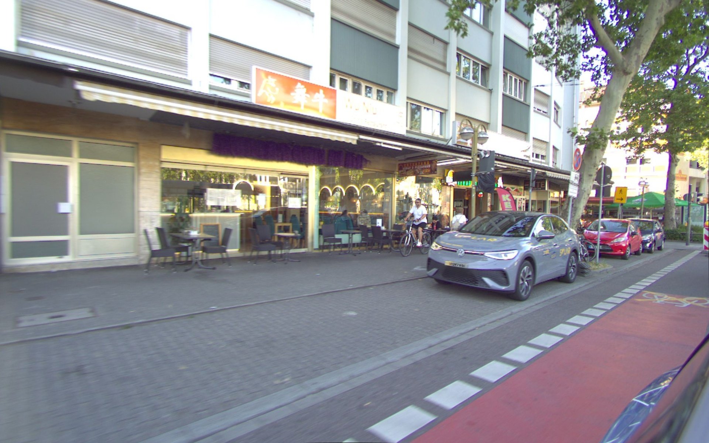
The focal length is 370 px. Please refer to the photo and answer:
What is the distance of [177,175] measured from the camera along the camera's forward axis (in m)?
14.8

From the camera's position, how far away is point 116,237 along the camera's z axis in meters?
8.25

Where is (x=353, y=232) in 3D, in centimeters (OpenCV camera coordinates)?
(11, 45, 1121)

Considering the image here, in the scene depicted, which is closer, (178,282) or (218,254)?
(178,282)

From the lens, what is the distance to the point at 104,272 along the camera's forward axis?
717cm

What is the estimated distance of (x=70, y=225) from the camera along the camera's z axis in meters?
7.70

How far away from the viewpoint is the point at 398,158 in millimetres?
13856

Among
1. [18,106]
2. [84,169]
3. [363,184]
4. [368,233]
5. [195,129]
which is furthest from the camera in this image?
[363,184]

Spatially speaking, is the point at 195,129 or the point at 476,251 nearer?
the point at 476,251

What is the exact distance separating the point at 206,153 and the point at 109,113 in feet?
7.11

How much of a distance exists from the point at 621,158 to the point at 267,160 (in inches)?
1850

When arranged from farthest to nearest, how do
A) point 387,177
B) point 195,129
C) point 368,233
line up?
point 387,177, point 368,233, point 195,129

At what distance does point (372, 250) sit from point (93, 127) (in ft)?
26.7

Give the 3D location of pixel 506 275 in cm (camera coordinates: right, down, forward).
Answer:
(271, 97, 633)

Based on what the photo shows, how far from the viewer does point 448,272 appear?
6.75 meters

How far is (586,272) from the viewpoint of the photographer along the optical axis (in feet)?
31.3

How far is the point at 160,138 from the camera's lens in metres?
8.60

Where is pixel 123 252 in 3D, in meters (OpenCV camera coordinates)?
(-5.15, 0.77, 8.32)

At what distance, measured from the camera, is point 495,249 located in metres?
6.42

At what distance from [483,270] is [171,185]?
1272 centimetres

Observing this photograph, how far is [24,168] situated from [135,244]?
2464 mm

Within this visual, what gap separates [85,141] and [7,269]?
9.10 feet

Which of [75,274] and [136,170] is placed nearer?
[75,274]
